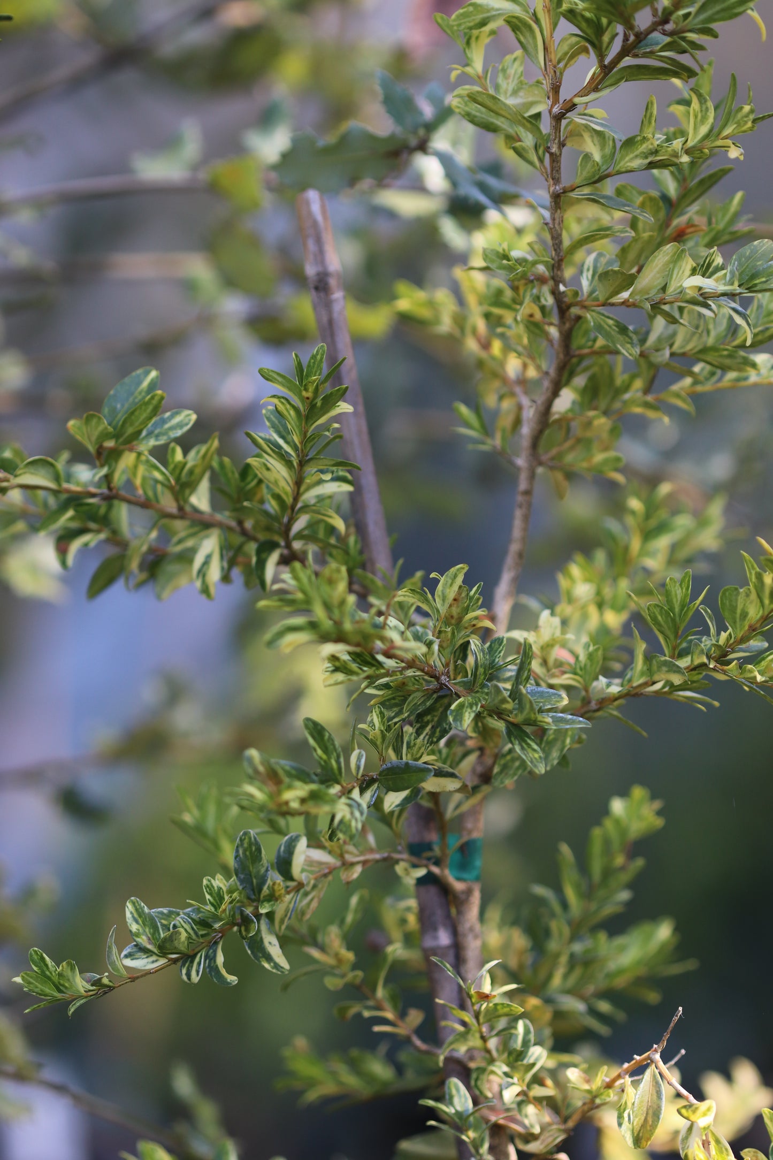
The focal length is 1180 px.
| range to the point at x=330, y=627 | 12.7 inches |
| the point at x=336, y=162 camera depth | 20.5 inches |
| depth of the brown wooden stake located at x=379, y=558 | 17.4 inches |
